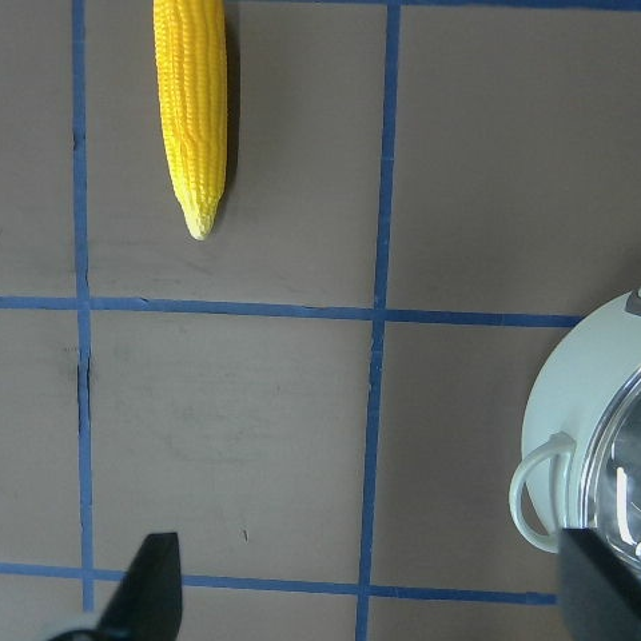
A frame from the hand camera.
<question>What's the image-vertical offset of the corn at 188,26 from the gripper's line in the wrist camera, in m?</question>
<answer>up by 0.235 m</answer>
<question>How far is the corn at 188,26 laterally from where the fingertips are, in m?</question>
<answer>left by 0.102 m</answer>
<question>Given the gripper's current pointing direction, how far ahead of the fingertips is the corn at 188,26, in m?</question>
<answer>0.297 m</answer>
